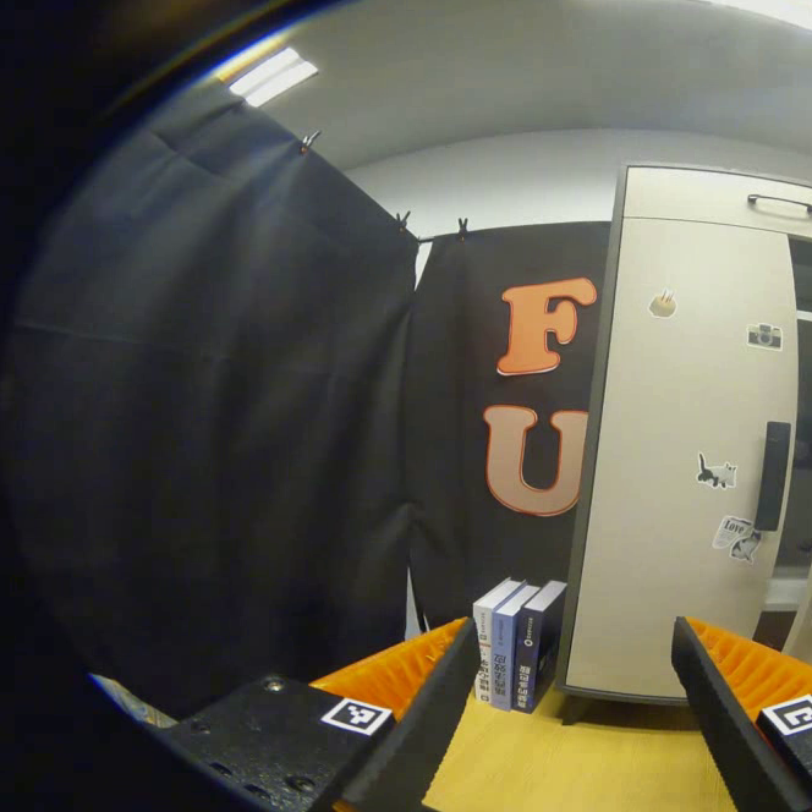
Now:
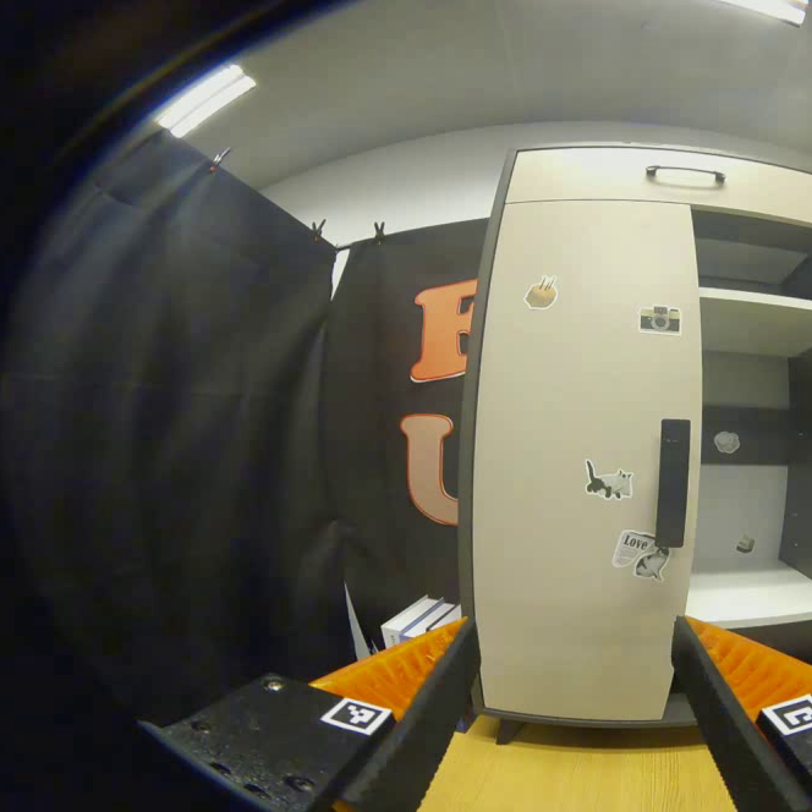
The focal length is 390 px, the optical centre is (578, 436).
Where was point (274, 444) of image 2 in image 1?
[355, 426]
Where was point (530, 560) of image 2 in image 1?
[639, 541]
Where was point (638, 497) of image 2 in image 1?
[741, 487]
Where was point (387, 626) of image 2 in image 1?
[478, 604]
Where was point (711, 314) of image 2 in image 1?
[806, 335]
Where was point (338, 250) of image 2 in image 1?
[420, 241]
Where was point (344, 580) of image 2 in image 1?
[408, 563]
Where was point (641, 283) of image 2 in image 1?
[748, 302]
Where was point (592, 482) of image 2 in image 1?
[702, 472]
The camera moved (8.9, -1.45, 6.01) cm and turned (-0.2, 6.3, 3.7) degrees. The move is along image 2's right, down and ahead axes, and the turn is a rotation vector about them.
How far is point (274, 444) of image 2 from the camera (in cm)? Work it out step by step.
In image 1: (355, 426)
Lens distortion: too large to triangulate
Depth by eye ≈ 75.8 cm
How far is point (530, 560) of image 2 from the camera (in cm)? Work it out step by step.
In image 1: (639, 541)
Lens distortion: too large to triangulate
Depth by eye ≈ 42.3 cm
